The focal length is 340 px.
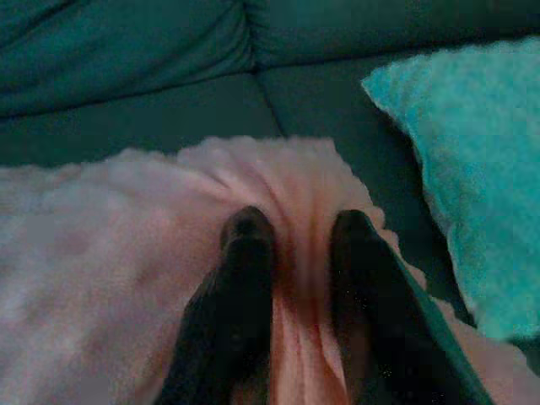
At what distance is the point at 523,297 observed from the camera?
0.23m

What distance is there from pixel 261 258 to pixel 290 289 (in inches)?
0.83

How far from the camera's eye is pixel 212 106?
1.391ft

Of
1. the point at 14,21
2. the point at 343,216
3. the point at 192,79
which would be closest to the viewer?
the point at 343,216

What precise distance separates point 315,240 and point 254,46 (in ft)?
1.40

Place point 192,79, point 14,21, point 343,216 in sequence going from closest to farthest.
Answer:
point 343,216 < point 14,21 < point 192,79

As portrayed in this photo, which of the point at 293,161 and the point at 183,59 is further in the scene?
the point at 183,59

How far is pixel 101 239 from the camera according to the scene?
100 mm

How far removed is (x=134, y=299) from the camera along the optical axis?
8.9cm

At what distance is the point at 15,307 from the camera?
0.282ft

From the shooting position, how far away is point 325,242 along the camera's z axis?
9.2 centimetres

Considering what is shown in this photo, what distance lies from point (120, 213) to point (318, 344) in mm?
70

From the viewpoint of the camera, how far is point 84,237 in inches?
3.97

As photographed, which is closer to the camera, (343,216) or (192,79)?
(343,216)

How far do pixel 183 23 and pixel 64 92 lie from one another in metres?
0.16

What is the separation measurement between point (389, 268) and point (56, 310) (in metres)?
0.08

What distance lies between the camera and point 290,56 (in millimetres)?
472

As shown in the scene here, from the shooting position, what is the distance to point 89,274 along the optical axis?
92 mm

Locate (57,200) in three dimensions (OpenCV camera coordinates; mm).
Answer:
(-72, 0, 115)

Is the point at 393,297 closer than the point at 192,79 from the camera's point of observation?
Yes

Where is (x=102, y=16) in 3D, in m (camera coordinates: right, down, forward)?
(-0.175, -0.191, 0.355)

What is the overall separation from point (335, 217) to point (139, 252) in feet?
0.19

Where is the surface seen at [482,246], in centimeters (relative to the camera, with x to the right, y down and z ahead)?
(15.7, 3.5, 25.1)
